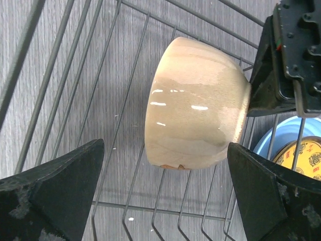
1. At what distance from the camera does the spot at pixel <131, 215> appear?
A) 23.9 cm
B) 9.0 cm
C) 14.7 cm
A) 23.9 cm
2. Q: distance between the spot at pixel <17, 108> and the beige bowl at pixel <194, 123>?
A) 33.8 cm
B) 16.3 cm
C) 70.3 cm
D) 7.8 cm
B) 16.3 cm
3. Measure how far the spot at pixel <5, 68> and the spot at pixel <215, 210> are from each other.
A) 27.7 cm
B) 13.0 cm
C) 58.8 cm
A) 27.7 cm
